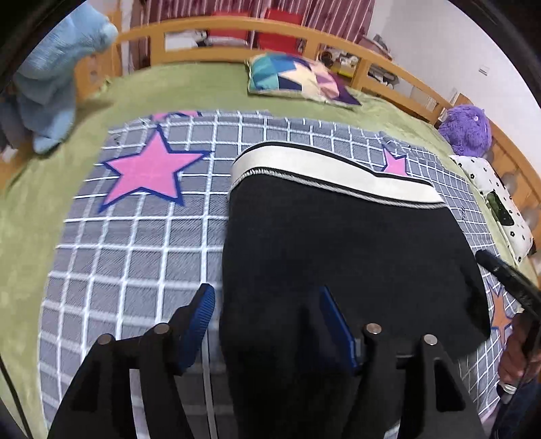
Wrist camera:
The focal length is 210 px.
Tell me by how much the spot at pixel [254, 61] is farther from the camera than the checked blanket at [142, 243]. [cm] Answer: 33.9cm
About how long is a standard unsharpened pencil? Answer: It is about 19 centimetres long, or roughly seven and a half inches.
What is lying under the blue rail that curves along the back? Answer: The curved rail is wooden and light brown, not blue, and a green cover lies below it.
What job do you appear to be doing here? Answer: Handling or folding a black garment.
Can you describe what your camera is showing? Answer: A black garment with a cream band lies on a checked blanket with pink stars, on a bed or couch with a curved wooden rail, with black gripper fingers in front.
